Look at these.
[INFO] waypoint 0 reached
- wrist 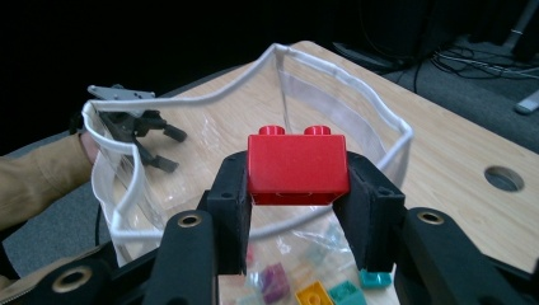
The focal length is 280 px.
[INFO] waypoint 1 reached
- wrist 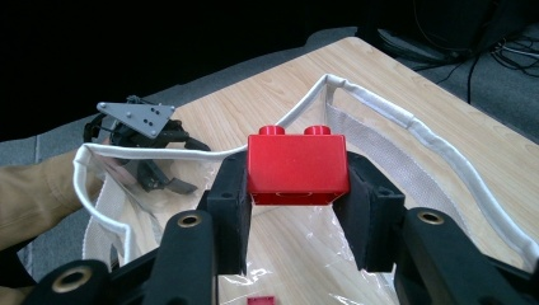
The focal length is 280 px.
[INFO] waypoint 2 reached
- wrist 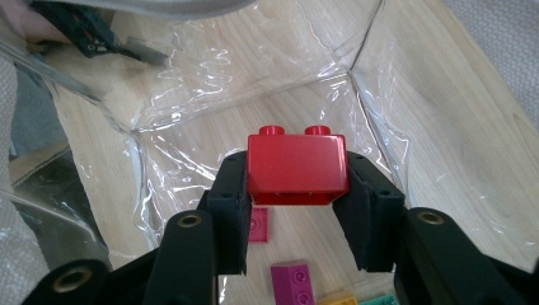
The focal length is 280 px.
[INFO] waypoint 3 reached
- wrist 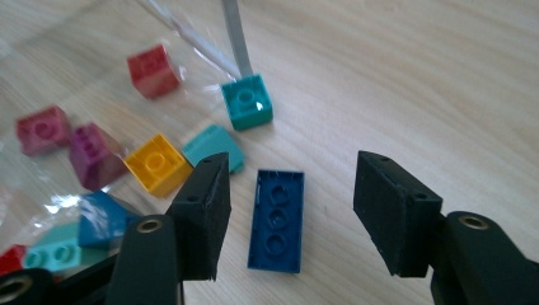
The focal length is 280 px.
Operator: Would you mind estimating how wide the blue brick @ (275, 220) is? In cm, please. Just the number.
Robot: 3.2
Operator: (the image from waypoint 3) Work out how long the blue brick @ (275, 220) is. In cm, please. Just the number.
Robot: 6.2
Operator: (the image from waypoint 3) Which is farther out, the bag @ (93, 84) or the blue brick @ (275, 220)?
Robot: bag
